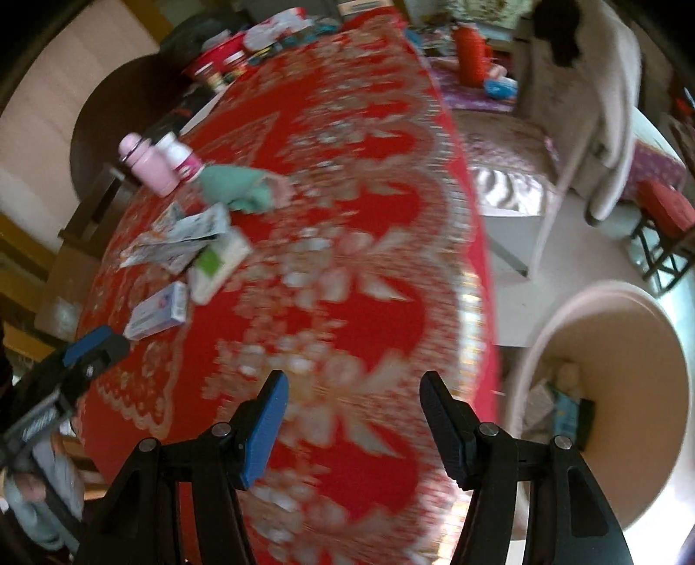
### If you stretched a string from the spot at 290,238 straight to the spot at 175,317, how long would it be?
Estimated: 147 millimeters.

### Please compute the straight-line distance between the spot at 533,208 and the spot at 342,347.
Straight line: 674 millimeters.

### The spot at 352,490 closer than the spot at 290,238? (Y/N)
Y

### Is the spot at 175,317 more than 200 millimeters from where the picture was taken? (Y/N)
Y

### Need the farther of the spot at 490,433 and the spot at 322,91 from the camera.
I'd go with the spot at 322,91.

